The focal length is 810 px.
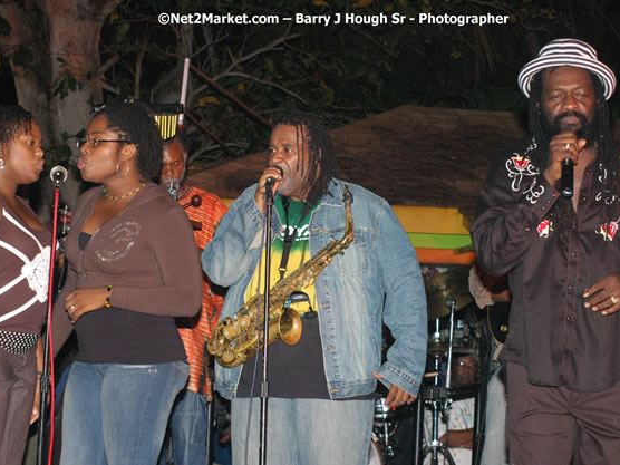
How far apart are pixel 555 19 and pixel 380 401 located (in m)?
7.91

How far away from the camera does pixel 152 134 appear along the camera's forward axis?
4.31m

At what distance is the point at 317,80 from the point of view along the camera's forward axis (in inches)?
468

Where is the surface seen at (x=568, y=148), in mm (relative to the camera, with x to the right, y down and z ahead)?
(1095, -355, 3409)

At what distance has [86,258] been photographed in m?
4.02

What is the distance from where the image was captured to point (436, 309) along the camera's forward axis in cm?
656

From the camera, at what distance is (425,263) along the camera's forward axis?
7.30 meters

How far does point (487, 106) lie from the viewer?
1425 cm

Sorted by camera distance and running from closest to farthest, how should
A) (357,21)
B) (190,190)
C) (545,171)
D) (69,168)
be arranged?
1. (545,171)
2. (190,190)
3. (69,168)
4. (357,21)

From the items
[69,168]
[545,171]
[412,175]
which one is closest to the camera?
[545,171]

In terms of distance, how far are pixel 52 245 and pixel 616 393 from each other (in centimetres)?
272

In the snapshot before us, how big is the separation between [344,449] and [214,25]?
33.9 feet

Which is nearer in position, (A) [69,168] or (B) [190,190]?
(B) [190,190]

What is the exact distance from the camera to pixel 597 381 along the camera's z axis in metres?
3.43

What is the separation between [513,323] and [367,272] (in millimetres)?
777

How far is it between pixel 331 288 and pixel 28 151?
1.74 metres

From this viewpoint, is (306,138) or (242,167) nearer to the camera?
(306,138)

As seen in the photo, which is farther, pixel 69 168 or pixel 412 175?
pixel 69 168

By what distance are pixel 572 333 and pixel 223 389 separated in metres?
1.70

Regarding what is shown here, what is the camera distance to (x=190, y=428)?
5.67 m

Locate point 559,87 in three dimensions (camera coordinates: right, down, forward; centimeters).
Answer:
(115, -67, 372)

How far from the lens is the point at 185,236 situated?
402cm

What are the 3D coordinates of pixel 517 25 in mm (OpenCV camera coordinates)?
(3487, -3477, 13483)
